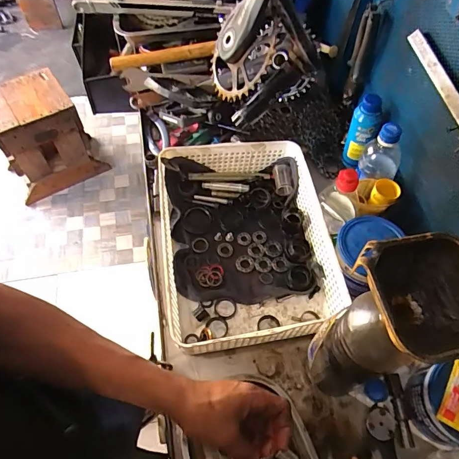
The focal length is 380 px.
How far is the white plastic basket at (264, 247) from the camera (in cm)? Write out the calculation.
Opposite edges: (249, 143), (249, 346)
Actual size ≈ 32.2 cm
Apparent size = 346 − 143 = 203 px
Depth = focal length × actual size ÷ apparent size = 380 × 32.2 ÷ 203 = 60.3 cm
